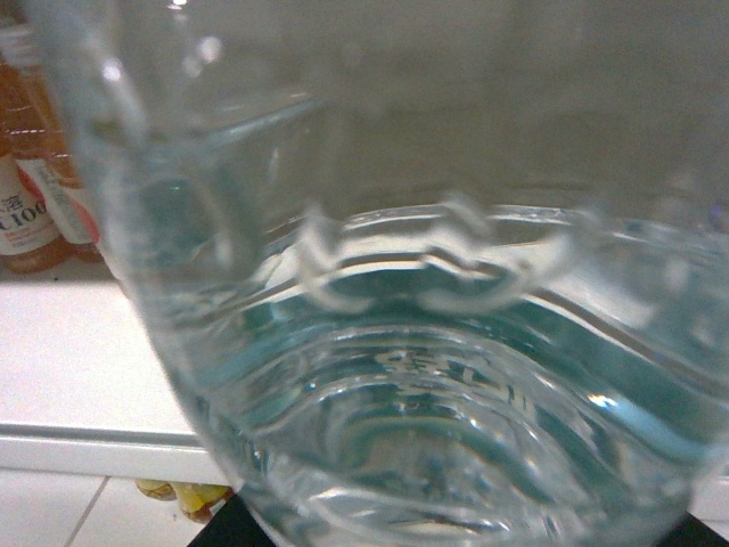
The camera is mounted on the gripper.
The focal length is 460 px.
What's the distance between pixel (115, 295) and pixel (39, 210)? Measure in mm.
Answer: Around 104 millimeters
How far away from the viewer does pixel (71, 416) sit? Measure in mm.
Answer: Around 304 millimeters
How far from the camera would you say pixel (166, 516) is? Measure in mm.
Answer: Around 548 millimeters
